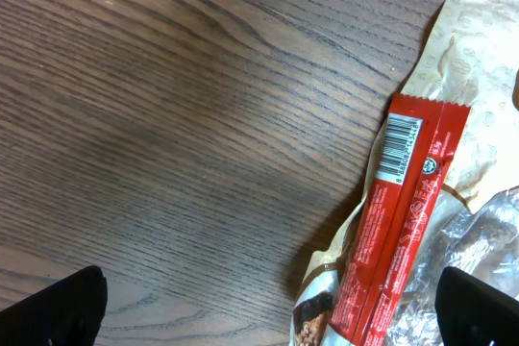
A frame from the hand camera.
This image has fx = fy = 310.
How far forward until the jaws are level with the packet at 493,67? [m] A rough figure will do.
0.08
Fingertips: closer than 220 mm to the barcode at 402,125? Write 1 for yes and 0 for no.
1
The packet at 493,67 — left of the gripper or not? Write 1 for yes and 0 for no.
0
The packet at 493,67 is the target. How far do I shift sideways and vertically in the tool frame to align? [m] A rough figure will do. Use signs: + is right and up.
[0.10, 0.05]
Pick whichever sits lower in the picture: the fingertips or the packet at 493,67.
the fingertips
